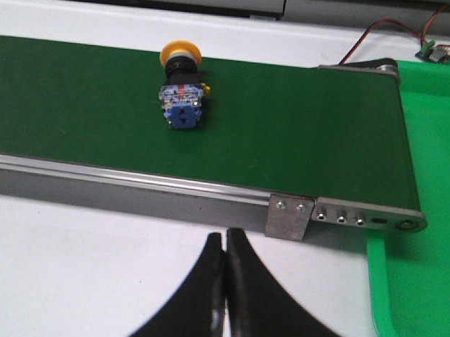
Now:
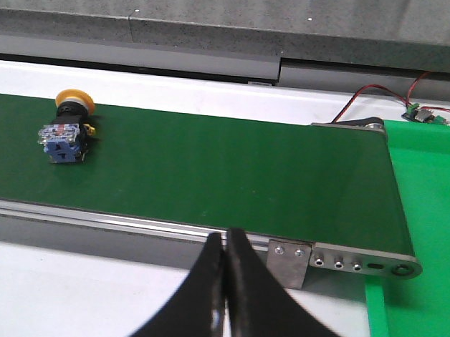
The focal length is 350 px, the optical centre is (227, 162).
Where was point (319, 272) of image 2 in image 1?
[320, 225]
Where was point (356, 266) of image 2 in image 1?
[359, 221]
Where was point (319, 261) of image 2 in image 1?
[321, 216]
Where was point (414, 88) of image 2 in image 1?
[431, 23]
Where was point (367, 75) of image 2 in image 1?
[382, 8]
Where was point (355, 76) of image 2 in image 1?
[367, 10]
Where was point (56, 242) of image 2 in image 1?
[52, 194]
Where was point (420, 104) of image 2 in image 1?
[436, 42]
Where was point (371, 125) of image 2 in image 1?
[383, 67]
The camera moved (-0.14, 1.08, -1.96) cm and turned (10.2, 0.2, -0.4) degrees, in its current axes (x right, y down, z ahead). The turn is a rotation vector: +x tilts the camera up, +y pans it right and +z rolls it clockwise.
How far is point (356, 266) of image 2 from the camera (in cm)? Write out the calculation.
In image 1: (359, 221)
Lens distortion: small
With the camera's turn undone = (359, 221) rotated by (-10.2, -0.2, 0.4) degrees = (363, 289)
Parallax in y = 289 − 266 = 23 px
Pixels from centre = 289 − 162 = 127 px
Depth = (focal length × move down − pixels from centre × move ahead) ÷ parallax = (350 × 1.08 − 127 × (-1.96)) ÷ 23 = (378 − (-248.92)) ÷ 23 = 626.92 ÷ 23 = 27.3 cm
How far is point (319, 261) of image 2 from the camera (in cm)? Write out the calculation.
In image 1: (321, 216)
Lens distortion: small
With the camera's turn undone = (321, 216) rotated by (-10.2, -0.2, 0.4) degrees = (323, 283)
Parallax in y = 283 − 261 = 22 px
Pixels from centre = 283 − 162 = 121 px
Depth = (focal length × move down − pixels from centre × move ahead) ÷ parallax = (350 × 1.08 − 121 × (-1.96)) ÷ 22 = (378 − (-237.16)) ÷ 22 = 615.16 ÷ 22 = 28.0 cm
